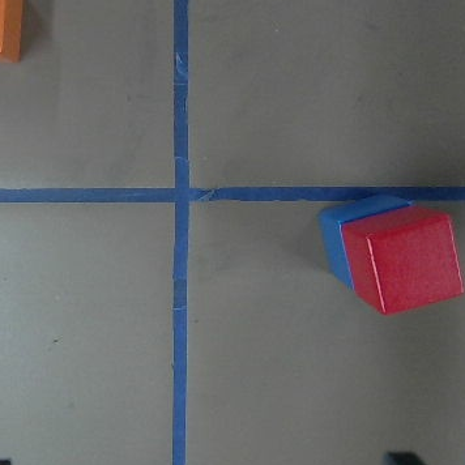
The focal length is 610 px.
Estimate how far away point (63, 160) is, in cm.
43.0
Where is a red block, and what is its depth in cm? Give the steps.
Position in the image: (400, 250)
Endpoints: (351, 271), (455, 248)
Size in pixels = √((455 − 351)² + (271 − 248)²) = 107 px
Real size ≈ 5.9 cm
Distance = focal length × real size ÷ size in pixels = 610 × 5.9 ÷ 107 = 33.6 cm
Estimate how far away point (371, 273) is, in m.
0.35
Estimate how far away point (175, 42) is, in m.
0.41
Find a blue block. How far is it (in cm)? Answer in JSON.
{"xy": [336, 217], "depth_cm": 40.2}
